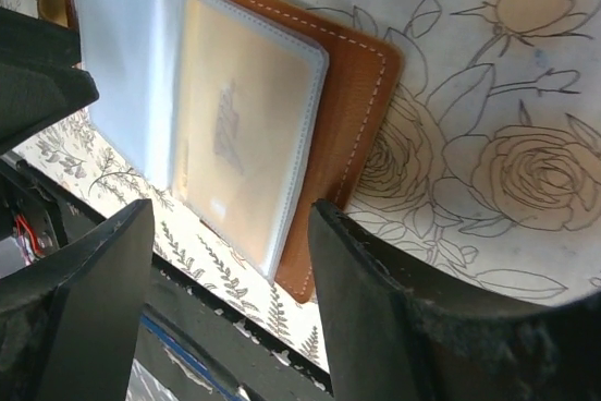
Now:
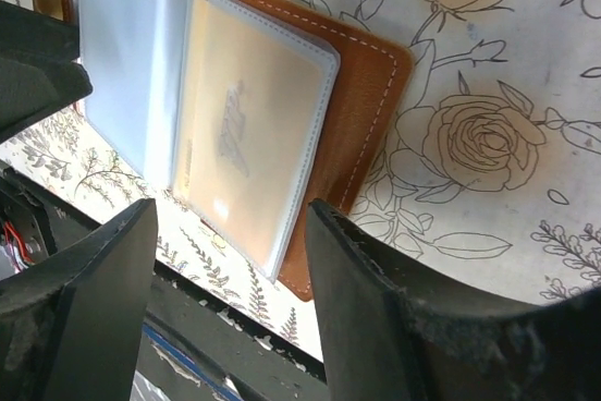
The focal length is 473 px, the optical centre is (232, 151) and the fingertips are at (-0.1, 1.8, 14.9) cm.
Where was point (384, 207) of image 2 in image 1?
[423, 235]
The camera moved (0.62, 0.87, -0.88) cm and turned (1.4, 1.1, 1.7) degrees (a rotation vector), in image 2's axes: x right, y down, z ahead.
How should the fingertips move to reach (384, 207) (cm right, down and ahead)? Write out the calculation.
Match in image 1: (423, 235)
Lens distortion: small
Corrected for the turn = (423, 235) rotated by (-1.4, -1.1, -1.7) degrees = (416, 241)
Disparity in y = 241 - 207 = 34 px
Pixels from centre = 241 - 151 = 90 px
Depth = (focal length * move down - pixels from centre * move ahead) / disparity = (473 * 0.87 - 90 * (-0.88)) / 34 = (411.51 - (-79.2)) / 34 = 490.71 / 34 = 14.4 cm
Right of the camera = (x - centre x) * depth / focal length = (384 - 232) * 14.4 / 473 = 4.6 cm
Down from the camera = (y - centre y) * depth / focal length = (207 - 151) * 14.4 / 473 = 1.7 cm
Offset = (right, down, depth) - fingertips = (4.6, 1.7, 14.4) - (-0.1, 1.8, 14.9) = (4.7, -0.1, -0.5) cm
Between the fingers? maybe
